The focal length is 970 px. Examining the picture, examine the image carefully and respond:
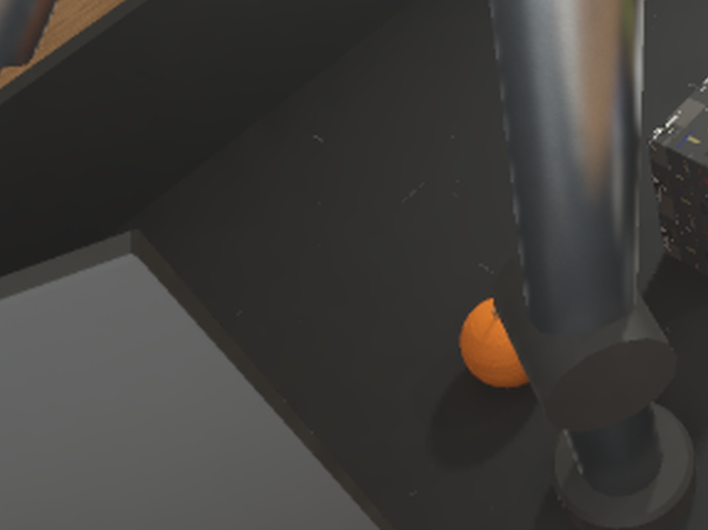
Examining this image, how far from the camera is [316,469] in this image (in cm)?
26.1

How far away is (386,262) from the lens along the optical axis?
84.8 centimetres

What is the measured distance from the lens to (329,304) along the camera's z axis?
0.842 metres

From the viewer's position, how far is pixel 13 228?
0.936m

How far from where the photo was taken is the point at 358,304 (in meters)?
0.830

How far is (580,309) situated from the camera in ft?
1.481

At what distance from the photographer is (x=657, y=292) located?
2.395 ft

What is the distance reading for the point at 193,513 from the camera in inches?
10.54
